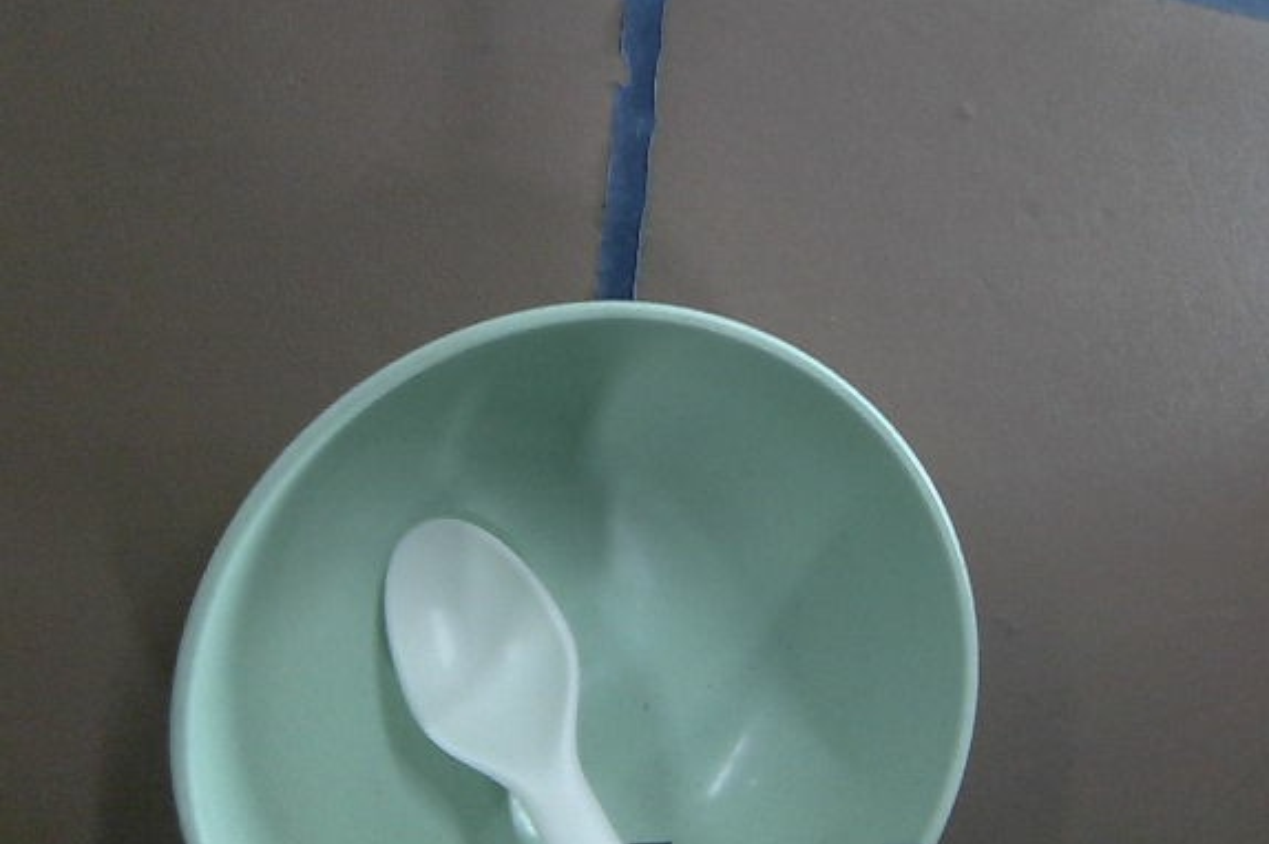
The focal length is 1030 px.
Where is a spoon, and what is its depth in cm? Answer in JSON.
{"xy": [478, 635], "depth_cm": 20.3}
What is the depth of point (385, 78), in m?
0.21
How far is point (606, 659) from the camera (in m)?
0.21
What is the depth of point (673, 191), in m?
0.23
